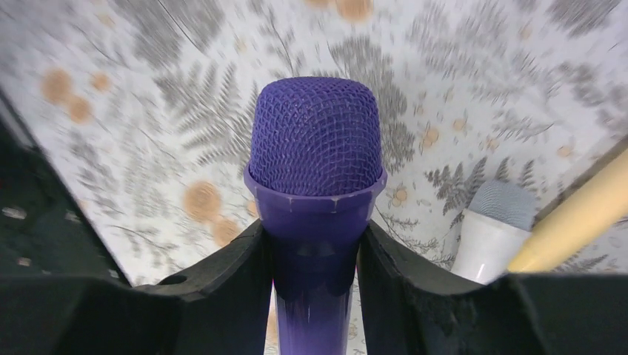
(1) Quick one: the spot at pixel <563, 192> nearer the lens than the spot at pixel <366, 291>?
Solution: no
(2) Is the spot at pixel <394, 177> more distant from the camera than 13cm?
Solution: yes
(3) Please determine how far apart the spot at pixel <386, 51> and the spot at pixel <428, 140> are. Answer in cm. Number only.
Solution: 9.0
